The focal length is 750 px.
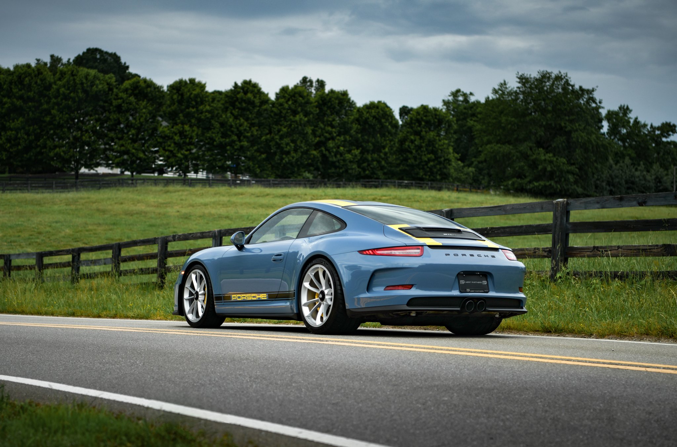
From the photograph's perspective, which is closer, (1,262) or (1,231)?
(1,262)

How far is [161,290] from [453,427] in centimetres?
1289

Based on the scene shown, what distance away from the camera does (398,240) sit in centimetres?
725

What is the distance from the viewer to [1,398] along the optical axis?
4582 millimetres

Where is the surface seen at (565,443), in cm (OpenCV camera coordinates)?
(105, 102, 349)

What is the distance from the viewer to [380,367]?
5.55 meters

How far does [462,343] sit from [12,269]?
17.3m

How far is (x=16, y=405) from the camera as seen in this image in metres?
4.44

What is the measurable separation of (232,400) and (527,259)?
30.8ft

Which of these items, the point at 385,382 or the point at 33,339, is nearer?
the point at 385,382

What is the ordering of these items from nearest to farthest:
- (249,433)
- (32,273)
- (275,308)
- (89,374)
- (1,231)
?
(249,433) < (89,374) < (275,308) < (32,273) < (1,231)

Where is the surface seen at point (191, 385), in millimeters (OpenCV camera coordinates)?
(-994, 1096, 5109)

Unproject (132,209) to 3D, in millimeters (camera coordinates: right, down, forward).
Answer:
(-13469, -906, 49188)

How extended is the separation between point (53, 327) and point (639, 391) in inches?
315

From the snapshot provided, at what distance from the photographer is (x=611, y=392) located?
4.59m

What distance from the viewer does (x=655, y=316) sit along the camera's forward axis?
8.19 m

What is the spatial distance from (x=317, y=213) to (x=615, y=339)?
3.37 m

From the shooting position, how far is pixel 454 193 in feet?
227

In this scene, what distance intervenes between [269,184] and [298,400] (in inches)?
2686

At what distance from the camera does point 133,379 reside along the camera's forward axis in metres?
5.42

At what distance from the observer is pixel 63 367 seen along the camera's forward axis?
6.21 metres

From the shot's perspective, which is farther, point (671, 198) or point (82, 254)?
point (82, 254)

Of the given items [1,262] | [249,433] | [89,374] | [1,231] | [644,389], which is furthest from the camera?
[1,231]
